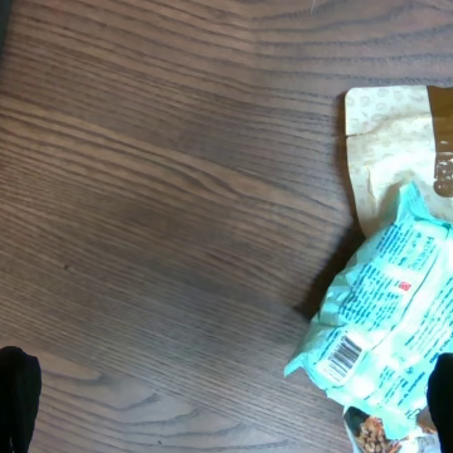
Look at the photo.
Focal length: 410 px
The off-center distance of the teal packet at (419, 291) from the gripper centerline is 3.9 in to the right.
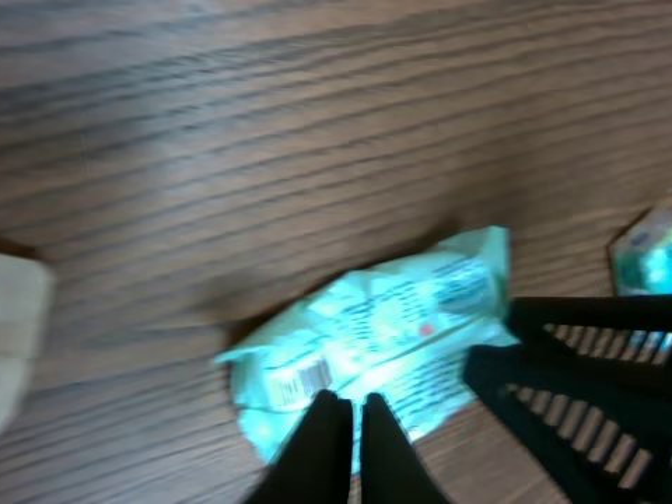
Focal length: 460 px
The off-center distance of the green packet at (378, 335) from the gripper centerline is 0.5 in to the right.
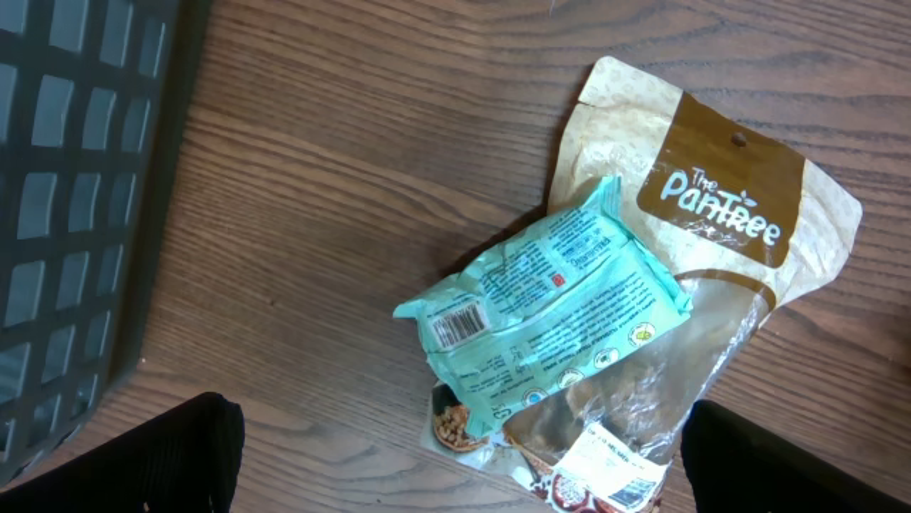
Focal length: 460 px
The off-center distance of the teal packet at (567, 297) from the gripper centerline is 2.0 in to the right.
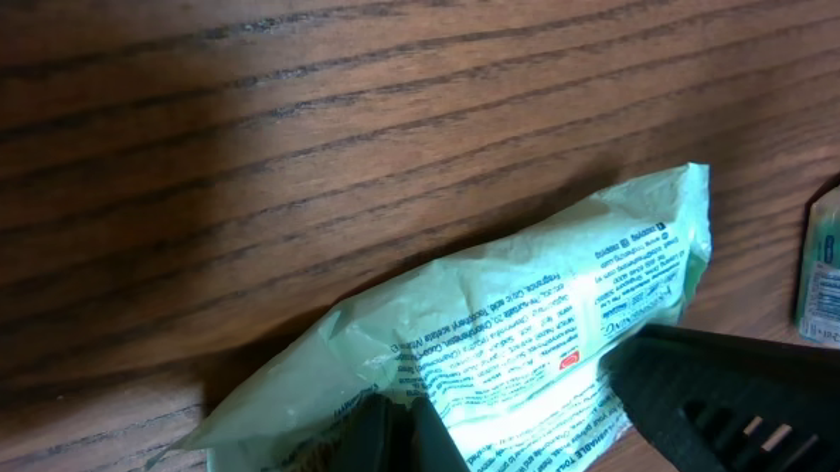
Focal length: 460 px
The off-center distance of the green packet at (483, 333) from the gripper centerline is 0.7 in to the right.
